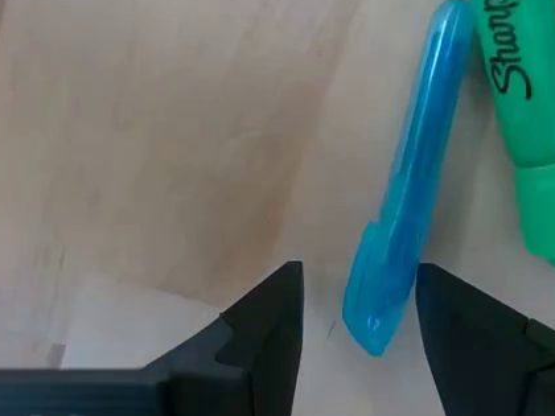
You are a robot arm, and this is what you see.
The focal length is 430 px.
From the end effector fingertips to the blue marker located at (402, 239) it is 1.5 cm.
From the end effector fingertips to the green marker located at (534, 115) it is 5.7 cm.
